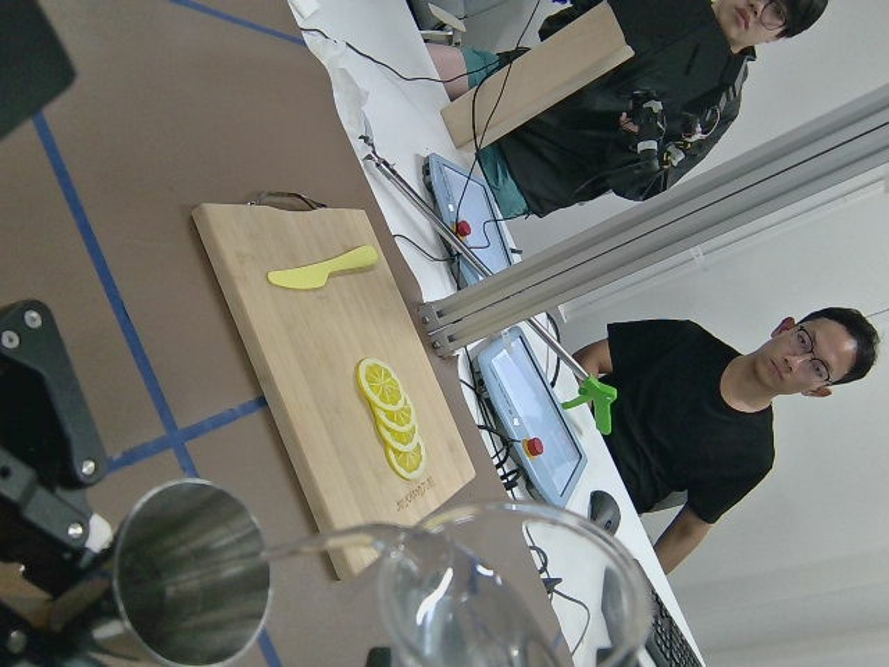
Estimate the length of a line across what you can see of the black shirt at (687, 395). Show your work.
True size ~ 49.2 cm
Opposite edges: (684, 321), (692, 507)
Size in pixels = sqrt((692 - 684)**2 + (507 - 321)**2) = 186 px
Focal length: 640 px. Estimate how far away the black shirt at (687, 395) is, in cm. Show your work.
Distance from the camera = focal length * true size / size in pixels = 640 * 49.2 / 186 = 169.3 cm
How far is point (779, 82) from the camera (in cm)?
223.9
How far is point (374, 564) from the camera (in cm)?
55.9
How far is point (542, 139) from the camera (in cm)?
159.3
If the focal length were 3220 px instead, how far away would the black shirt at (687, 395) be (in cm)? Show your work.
Distance from the camera = focal length * true size / size in pixels = 3220 * 49.2 / 186 = 851.7 cm
